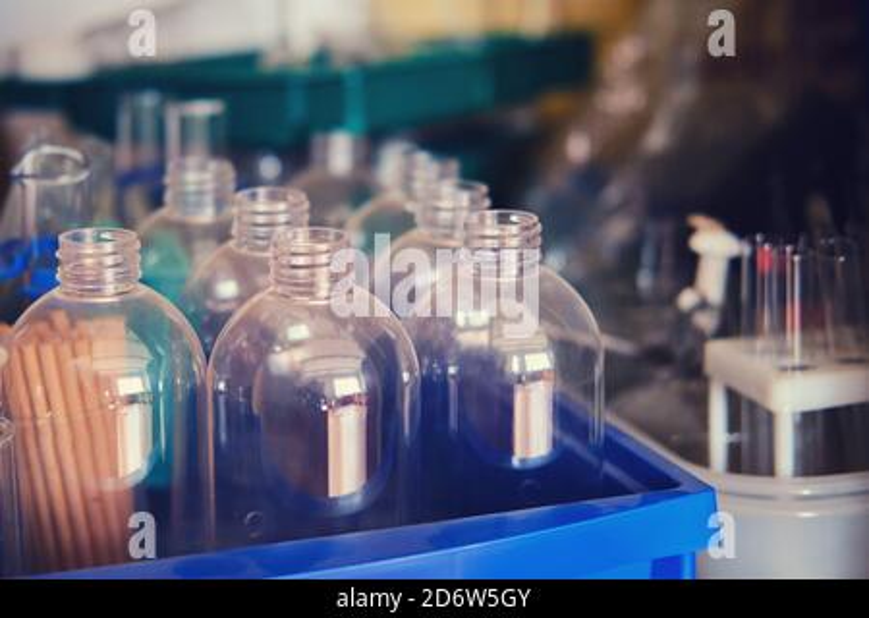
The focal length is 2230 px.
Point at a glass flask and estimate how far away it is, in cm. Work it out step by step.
Pixel: (313, 402)
Opposite edges: (309, 533), (317, 228)
Span in pixels = sqrt((317 - 309)^2 + (533 - 228)^2) = 305 px
True span ≈ 13.3 cm
Depth = focal length * true span / span in pixels = 2230 * 13.3 / 305 = 97.2 cm
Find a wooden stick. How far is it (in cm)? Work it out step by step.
Pixel: (84, 443)
Opposite edges: (58, 309), (107, 562)
Span in pixels = sqrt((107 - 58)^2 + (562 - 309)^2) = 258 px
True span ≈ 11.0 cm
Depth = focal length * true span / span in pixels = 2230 * 11.0 / 258 = 95.1 cm
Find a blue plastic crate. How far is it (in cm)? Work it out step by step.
Pixel: (506, 543)
Opposite edges: (72, 572), (715, 508)
Span in pixels = sqrt((715 - 72)^2 + (572 - 508)^2) = 646 px
True span ≈ 27.2 cm
Depth = focal length * true span / span in pixels = 2230 * 27.2 / 646 = 93.9 cm
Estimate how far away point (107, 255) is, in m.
0.955
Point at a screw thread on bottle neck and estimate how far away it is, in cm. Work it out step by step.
Pixel: (99, 261)
Opposite edges: (58, 263), (138, 259)
Span in pixels = sqrt((138 - 58)^2 + (263 - 259)^2) = 80 px
True span ≈ 3.4 cm
Depth = focal length * true span / span in pixels = 2230 * 3.4 / 80 = 94.8 cm
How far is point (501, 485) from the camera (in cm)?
100.6
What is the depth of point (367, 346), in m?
0.979
